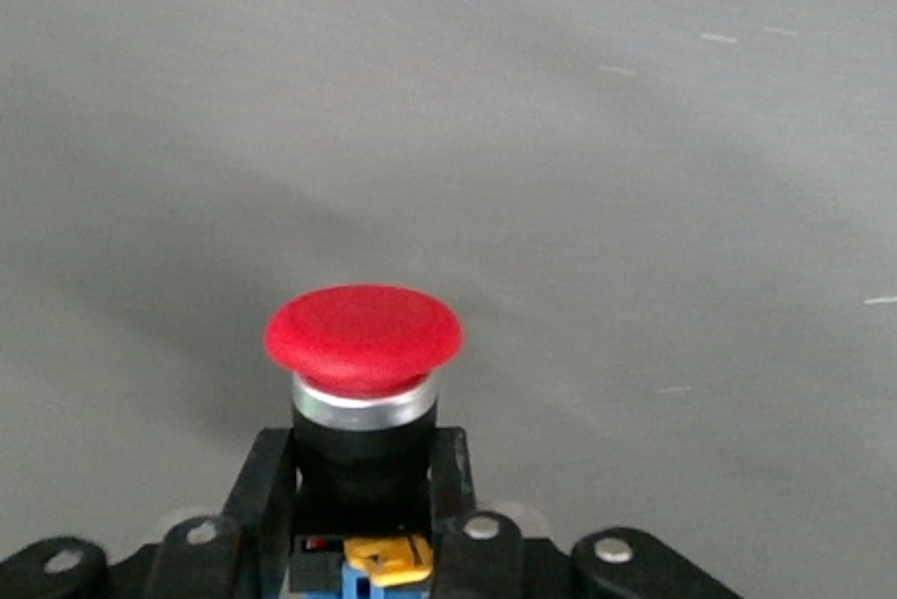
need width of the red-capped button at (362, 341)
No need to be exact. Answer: about 0.04 meters
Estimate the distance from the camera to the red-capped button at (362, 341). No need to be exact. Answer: about 0.13 meters
